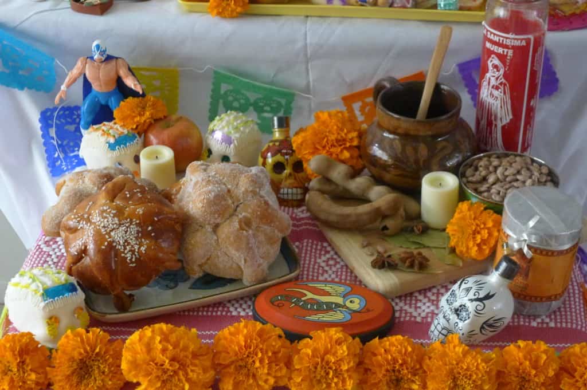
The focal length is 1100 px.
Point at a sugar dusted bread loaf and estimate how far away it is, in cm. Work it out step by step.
Pixel: (229, 221)
Opposite edges: (203, 162), (257, 282)
Size in the image = √((257 − 203)² + (282 − 162)²) = 132 px
Actual size ≈ 14.0 cm
Distance from the camera = focal length × actual size / size in the image = 1100 × 14.0 / 132 = 116.7 cm
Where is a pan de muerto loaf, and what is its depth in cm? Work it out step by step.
Pixel: (121, 239)
Opposite edges: (78, 280), (164, 198)
Size in the image = √((164 − 78)² + (280 − 198)²) = 119 px
Actual size ≈ 12.3 cm
Distance from the camera = focal length × actual size / size in the image = 1100 × 12.3 / 119 = 113.7 cm
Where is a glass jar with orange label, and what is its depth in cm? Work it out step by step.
Pixel: (540, 245)
Opposite edges: (539, 315), (542, 187)
Size in the image = √((542 − 539)² + (315 − 187)²) = 128 px
Actual size ≈ 12.9 cm
Distance from the camera = focal length × actual size / size in the image = 1100 × 12.9 / 128 = 110.9 cm
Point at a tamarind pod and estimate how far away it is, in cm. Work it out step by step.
Pixel: (356, 184)
Opposite edges: (308, 164), (419, 211)
Size in the image = √((419 − 308)² + (211 − 164)²) = 121 px
Actual size ≈ 14.3 cm
Distance from the camera = focal length × actual size / size in the image = 1100 × 14.3 / 121 = 130.0 cm
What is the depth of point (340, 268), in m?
1.250
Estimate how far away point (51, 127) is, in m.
1.628
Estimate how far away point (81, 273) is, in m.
1.146
